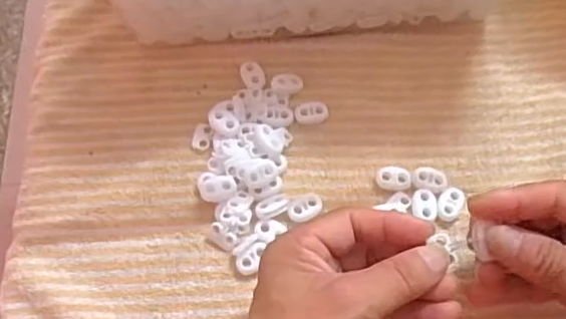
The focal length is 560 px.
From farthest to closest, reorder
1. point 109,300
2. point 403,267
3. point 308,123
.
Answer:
point 308,123 > point 109,300 > point 403,267

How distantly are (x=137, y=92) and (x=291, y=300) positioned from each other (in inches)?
7.78

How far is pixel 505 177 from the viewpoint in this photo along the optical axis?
1.215ft

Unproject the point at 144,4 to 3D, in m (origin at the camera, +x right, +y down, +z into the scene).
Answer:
(-0.084, -0.094, 0.342)

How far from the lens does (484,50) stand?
409 mm

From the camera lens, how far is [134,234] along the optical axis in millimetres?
348

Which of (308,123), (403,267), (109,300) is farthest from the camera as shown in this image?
(308,123)

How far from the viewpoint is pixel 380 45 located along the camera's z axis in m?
0.405

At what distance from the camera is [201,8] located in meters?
0.353

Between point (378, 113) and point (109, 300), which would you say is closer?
point (109, 300)

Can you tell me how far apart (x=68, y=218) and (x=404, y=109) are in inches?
9.04

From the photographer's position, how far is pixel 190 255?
0.344 metres

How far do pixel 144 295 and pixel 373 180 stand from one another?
15.9 cm

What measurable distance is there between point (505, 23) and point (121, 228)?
30.9 centimetres

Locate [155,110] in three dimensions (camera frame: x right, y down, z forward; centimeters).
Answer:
(-8.7, -3.3, 38.2)

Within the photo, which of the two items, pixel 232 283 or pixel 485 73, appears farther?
pixel 485 73

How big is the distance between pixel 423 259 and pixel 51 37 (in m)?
0.300

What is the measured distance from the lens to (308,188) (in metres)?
0.362

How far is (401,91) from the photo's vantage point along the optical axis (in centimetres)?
38.9

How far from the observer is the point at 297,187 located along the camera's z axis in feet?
1.184

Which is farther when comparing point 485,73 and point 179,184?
point 485,73

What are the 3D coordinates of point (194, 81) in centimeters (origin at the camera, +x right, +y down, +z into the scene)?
(-6.2, -5.4, 39.1)

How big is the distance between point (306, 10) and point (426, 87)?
98 mm
